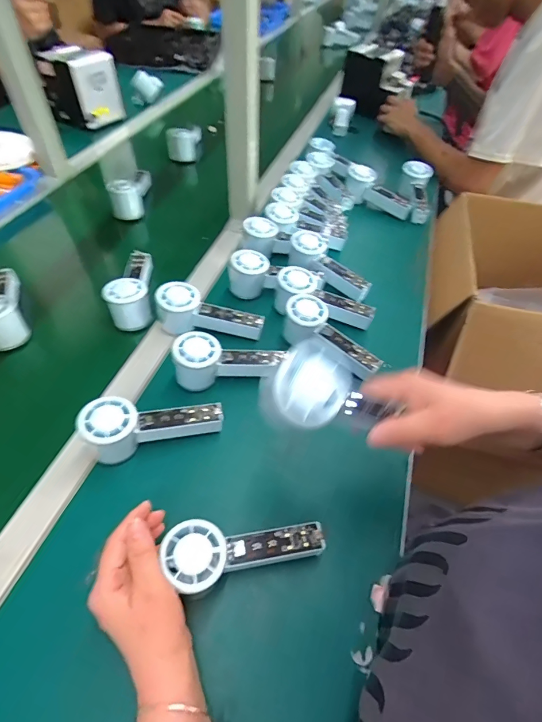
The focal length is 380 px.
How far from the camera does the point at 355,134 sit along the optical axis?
3.699ft

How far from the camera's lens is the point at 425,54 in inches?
45.12

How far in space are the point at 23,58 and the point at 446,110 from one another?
49.65 inches

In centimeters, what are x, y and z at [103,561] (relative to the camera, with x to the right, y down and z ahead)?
(-13.8, 16.5, 31.3)

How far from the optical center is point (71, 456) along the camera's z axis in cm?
42.1

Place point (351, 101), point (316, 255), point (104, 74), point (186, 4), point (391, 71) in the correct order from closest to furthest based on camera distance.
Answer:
point (316, 255)
point (104, 74)
point (351, 101)
point (391, 71)
point (186, 4)

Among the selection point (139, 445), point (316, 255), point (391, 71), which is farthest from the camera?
point (391, 71)

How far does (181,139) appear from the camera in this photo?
2.915 feet

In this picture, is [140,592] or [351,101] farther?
[351,101]

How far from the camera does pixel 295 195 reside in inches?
29.39

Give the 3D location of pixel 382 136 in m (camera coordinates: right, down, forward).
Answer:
(0.333, -0.670, 1.137)

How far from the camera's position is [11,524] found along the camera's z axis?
393 mm

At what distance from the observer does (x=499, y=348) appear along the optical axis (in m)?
0.636

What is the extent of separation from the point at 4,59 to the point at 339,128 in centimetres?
82.1

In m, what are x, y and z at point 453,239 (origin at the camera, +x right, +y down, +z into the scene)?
(0.401, -0.268, 0.839)

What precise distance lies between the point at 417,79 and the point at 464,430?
1.373 meters

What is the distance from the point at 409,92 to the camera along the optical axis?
1.343 metres

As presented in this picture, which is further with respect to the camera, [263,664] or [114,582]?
[263,664]

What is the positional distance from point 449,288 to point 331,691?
0.818m

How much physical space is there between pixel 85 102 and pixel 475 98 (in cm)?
106.0

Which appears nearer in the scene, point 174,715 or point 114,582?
point 174,715

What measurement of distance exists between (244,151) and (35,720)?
2.609 ft

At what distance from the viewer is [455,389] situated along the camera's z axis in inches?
13.16
